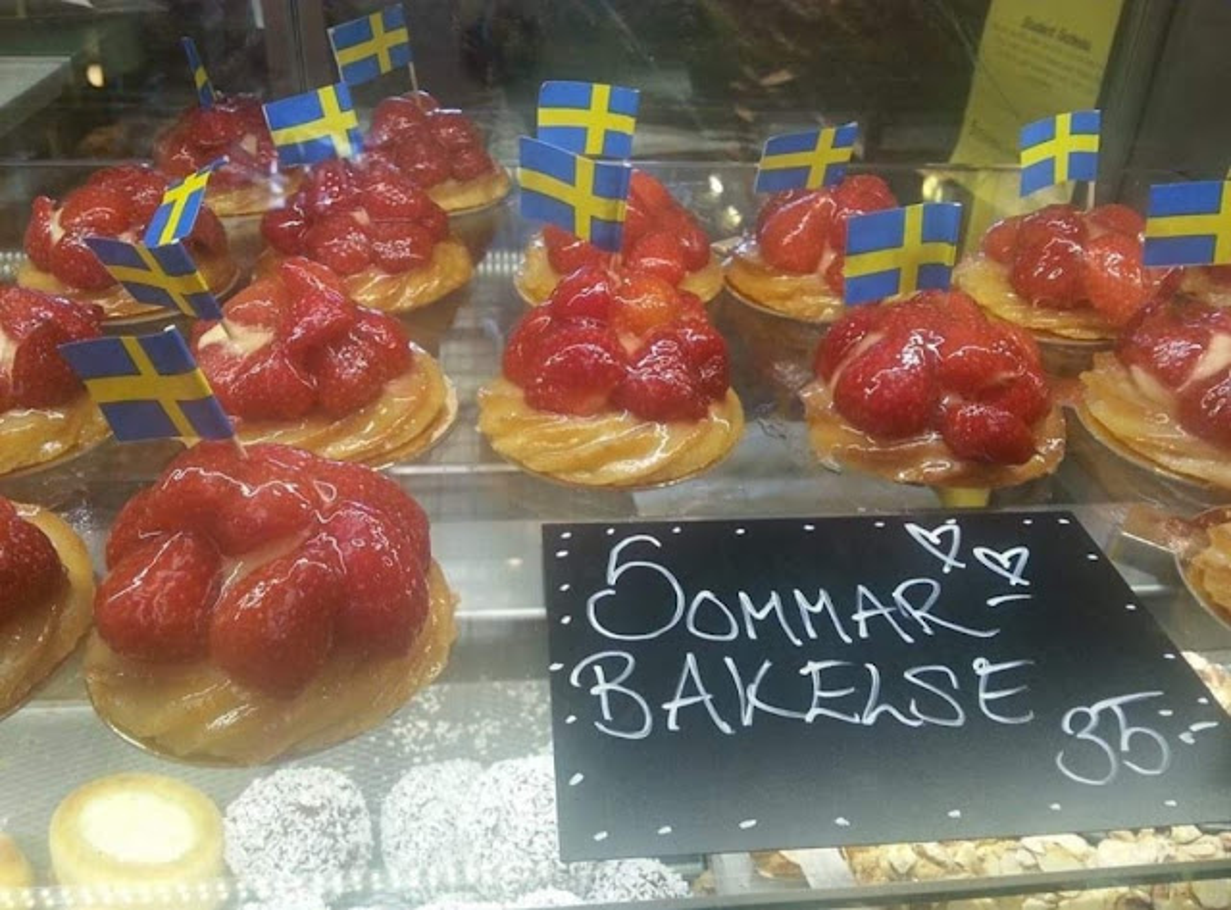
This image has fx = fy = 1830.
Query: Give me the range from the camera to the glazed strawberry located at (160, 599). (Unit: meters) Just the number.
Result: 0.43
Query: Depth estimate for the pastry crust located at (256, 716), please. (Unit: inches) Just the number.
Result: 17
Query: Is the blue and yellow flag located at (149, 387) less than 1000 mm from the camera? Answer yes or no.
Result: yes
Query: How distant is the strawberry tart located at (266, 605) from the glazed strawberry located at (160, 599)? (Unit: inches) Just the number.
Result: 1
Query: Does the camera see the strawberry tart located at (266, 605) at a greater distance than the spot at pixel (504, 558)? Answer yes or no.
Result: no
